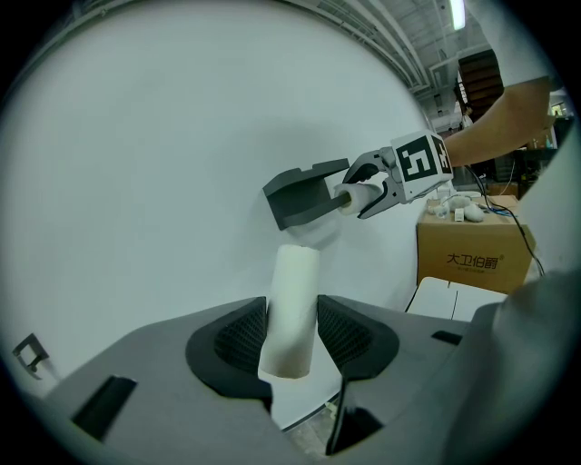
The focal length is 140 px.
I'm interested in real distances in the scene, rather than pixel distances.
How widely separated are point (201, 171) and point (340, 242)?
38.7cm

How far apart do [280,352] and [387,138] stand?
90.5 centimetres

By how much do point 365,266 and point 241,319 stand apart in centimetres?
49.9

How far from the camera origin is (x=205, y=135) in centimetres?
21.5

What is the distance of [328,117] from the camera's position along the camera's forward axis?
355 mm

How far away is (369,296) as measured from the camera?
48.8cm

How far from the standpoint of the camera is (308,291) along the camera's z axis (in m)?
0.099

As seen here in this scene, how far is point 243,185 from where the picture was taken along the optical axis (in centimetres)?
25.8

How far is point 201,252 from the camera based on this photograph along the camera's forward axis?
22.7 cm

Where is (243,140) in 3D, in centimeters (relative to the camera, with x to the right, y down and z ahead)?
(-10.2, -19.2, 25.0)

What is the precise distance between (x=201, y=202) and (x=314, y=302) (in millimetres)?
249

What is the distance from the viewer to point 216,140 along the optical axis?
22.5cm

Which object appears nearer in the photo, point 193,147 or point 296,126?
point 193,147

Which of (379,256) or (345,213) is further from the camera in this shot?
(379,256)

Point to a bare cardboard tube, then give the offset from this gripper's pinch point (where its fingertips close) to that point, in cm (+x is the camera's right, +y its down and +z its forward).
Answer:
(290, 310), offset (-0.9, 0.6, -1.6)

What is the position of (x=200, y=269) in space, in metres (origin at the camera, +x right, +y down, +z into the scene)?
(-0.173, 0.073, 0.225)

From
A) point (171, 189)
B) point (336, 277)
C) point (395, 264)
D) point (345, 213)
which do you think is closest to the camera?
point (171, 189)

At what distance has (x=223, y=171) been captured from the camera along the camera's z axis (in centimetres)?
23.8
